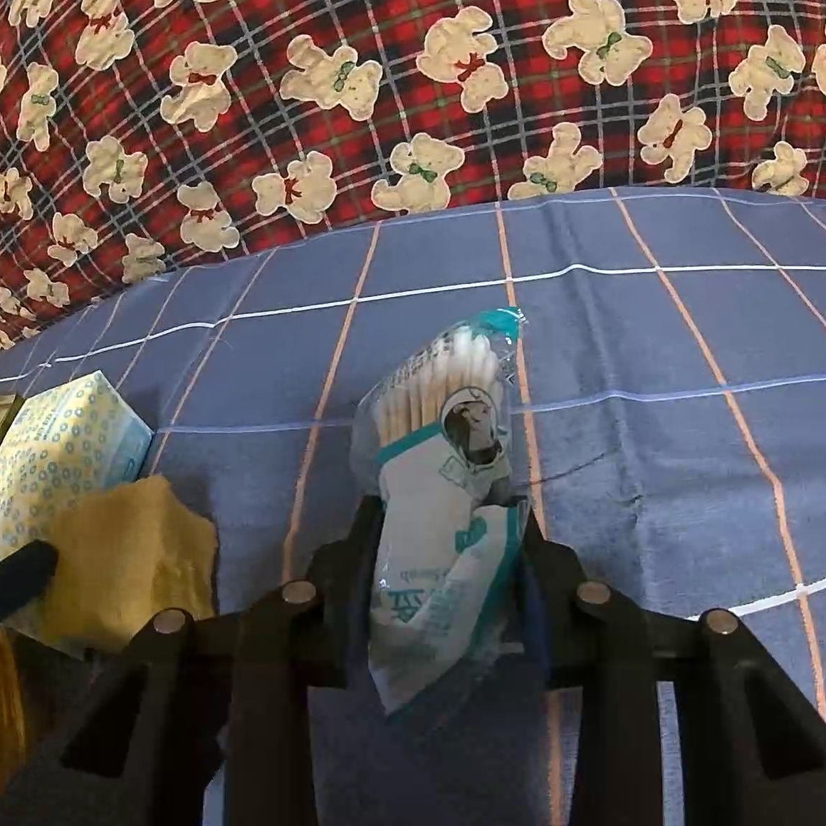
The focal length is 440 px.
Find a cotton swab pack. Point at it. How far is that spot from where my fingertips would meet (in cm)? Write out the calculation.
Where the fingertips would meet: at (445, 516), depth ≈ 12.9 cm
Cotton swab pack: at (430, 431), depth ≈ 10.3 cm
Forward = object depth − fingertip depth = 10.3 − 12.9 = -2.6 cm
Right of the fingertips ≈ -0.4 cm
Down from the fingertips ≈ -2.8 cm
Total distance = √(forward² + right² + down²) = √((-2.6)² + (-0.4)² + (-2.8)²) = 3.8 cm
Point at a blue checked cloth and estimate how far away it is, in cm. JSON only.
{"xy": [758, 421], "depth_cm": 14.2}
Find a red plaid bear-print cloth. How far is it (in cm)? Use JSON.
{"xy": [588, 35], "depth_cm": 20.5}
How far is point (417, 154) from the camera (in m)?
0.286
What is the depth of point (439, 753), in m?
0.093
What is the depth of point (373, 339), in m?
0.220
